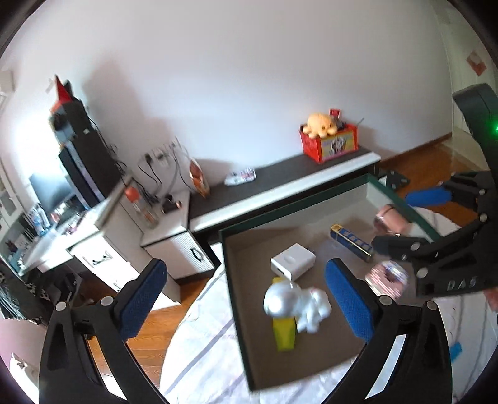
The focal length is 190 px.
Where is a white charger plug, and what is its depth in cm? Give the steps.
Location: (293, 260)
Endpoints: (276, 275), (307, 249)
Span in the image = √((307 - 276)² + (275 - 249)²) = 40 px
True span ≈ 5.5 cm
Depth = focal length · true span / span in the image = 190 · 5.5 / 40 = 26.1 cm
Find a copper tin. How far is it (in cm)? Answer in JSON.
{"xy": [391, 218], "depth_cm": 21.9}
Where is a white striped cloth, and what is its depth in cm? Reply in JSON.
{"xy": [202, 351], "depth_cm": 19.5}
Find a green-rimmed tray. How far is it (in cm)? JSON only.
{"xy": [230, 280], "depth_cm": 22.7}
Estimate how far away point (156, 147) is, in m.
1.036
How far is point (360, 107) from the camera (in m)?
1.109
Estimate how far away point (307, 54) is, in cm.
87.2
